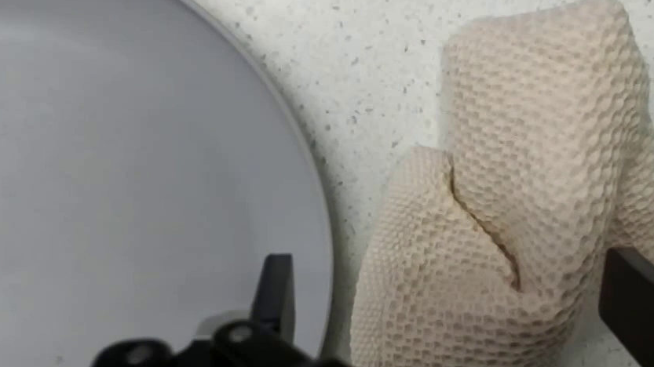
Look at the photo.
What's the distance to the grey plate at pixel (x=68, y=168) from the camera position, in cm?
24.2 centimeters
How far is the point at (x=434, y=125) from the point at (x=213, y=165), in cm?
10.0 centimeters
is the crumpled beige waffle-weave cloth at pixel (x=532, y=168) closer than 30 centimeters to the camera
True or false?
True
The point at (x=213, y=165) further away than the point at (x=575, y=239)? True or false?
True
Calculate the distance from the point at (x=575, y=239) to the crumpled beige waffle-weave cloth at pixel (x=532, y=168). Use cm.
2.9 centimeters
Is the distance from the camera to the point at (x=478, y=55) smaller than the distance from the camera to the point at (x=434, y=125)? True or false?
True
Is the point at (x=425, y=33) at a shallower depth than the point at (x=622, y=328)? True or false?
False
